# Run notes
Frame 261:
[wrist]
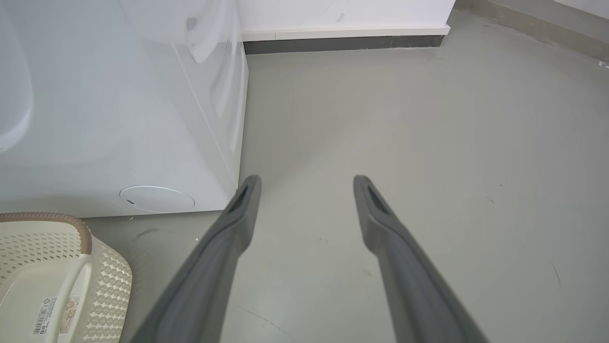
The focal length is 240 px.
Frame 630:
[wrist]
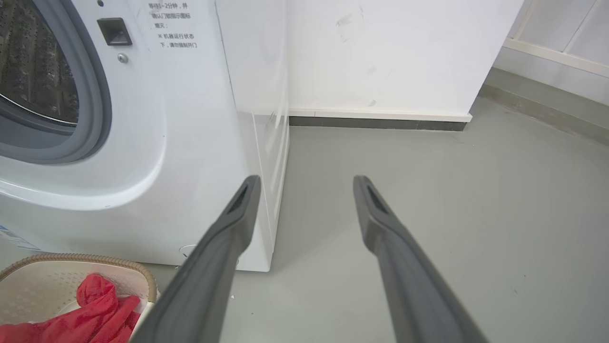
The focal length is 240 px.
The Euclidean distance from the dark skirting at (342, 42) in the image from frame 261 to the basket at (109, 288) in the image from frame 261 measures 85 centimetres.
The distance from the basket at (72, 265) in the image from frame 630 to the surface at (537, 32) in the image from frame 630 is 178 centimetres.
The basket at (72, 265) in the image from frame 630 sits 39 centimetres from the camera.
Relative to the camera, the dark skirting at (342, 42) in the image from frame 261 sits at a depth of 78 centimetres.
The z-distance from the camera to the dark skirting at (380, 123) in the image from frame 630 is 89 centimetres.
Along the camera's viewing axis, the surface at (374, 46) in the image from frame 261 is 80 centimetres out.
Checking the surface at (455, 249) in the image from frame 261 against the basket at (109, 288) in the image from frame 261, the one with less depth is the basket at (109, 288) in the image from frame 261.
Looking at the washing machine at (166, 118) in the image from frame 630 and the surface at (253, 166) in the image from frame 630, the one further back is the surface at (253, 166) in the image from frame 630.
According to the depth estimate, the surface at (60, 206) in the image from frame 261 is 39 centimetres from the camera.
